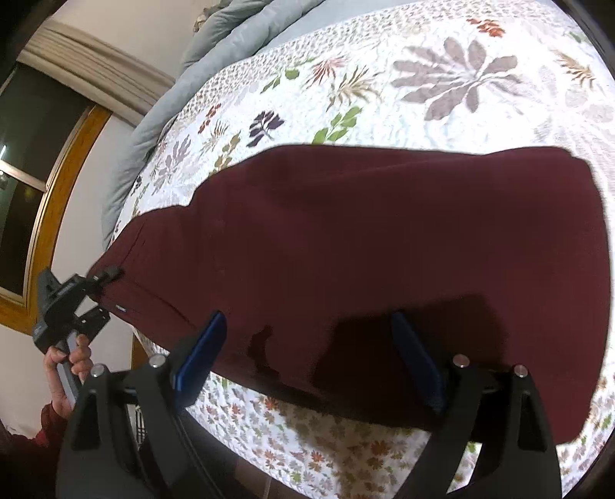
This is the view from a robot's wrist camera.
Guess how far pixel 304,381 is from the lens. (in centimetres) About 14.3 centimetres from the camera.
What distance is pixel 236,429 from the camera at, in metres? Its depth is about 0.187 metres.
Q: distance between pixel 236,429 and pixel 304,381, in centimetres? It's about 13.1 centimetres.
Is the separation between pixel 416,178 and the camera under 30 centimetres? yep
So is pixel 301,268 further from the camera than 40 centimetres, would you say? nope
